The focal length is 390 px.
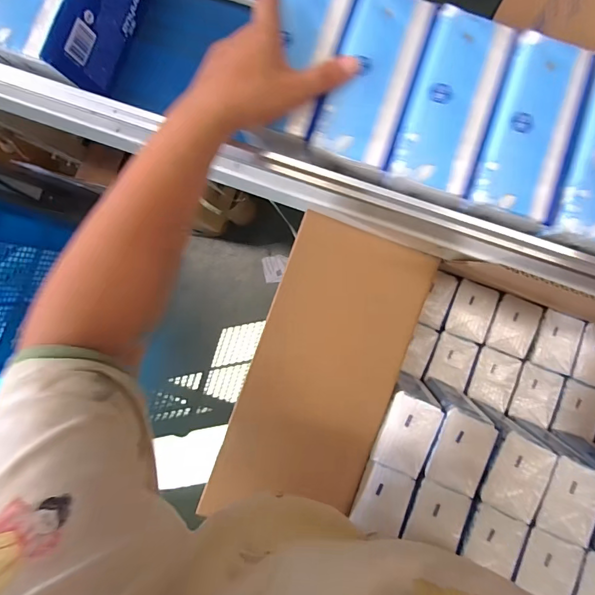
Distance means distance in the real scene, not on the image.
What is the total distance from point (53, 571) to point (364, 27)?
361 mm

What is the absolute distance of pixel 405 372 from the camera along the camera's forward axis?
58.8 cm

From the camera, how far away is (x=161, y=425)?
1.243 metres

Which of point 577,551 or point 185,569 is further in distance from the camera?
point 577,551

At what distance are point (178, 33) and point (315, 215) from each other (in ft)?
0.834

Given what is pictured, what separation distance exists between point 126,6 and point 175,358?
1048 millimetres

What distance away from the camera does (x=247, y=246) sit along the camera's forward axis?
1217mm

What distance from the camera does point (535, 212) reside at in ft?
0.878

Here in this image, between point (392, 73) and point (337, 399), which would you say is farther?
point (337, 399)

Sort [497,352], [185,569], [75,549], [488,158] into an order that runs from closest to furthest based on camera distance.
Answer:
[75,549] < [185,569] < [488,158] < [497,352]

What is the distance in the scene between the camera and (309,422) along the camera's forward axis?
1.540ft

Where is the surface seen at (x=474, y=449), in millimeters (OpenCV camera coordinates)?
(213, 177, 466)

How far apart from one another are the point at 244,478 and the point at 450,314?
1.224ft

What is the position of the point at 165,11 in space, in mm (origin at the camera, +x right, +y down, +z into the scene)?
(-139, -305, 391)

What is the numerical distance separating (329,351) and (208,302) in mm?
843

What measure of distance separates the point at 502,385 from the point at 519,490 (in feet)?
0.548

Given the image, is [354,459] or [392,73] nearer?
[392,73]

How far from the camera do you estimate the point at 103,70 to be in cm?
35.5

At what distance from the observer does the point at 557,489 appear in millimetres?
455

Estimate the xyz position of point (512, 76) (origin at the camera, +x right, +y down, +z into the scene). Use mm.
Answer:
(163, -166, 265)

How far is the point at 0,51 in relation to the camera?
30.9cm

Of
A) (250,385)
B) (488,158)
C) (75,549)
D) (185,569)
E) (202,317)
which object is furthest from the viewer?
(202,317)

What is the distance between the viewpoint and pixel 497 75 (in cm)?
26.6
